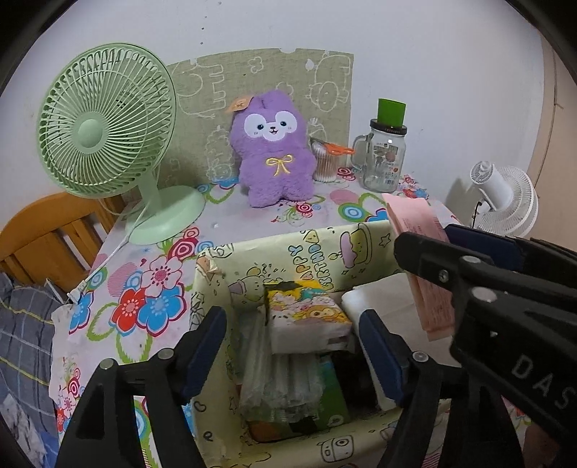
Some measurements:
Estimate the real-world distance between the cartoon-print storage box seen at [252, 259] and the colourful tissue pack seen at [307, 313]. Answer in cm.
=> About 6.0 cm, straight-line.
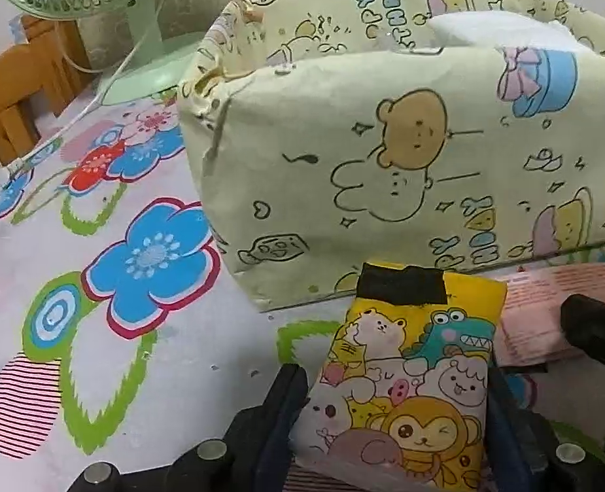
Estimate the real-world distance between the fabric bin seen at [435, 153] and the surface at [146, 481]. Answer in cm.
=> About 11.2 cm, straight-line.
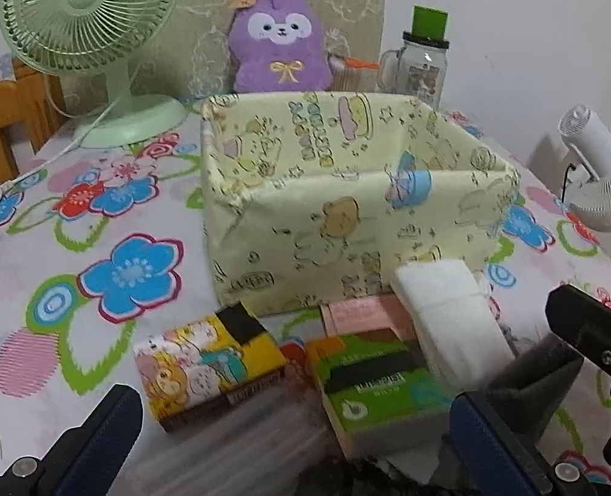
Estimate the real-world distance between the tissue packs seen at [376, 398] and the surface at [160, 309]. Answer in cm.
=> About 15.6 cm, straight-line.
